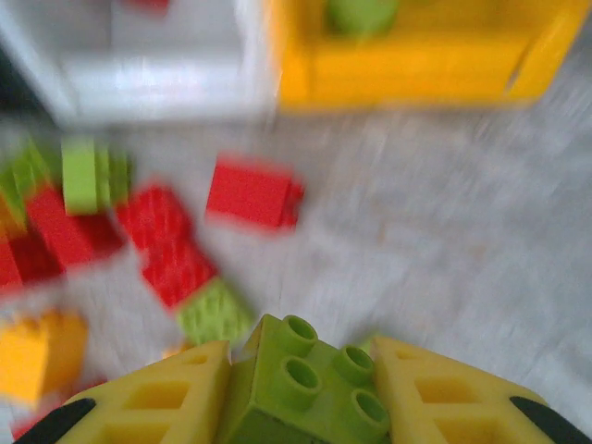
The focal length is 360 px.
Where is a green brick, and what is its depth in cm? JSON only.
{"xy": [299, 390], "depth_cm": 6.3}
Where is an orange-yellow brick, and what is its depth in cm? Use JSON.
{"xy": [42, 349], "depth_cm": 19.2}
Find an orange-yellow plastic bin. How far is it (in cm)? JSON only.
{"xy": [449, 51], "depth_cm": 15.2}
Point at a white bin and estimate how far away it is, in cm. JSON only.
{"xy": [104, 62], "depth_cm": 17.3}
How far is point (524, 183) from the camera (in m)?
0.19
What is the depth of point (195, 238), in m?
0.21
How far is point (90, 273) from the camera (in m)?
0.22
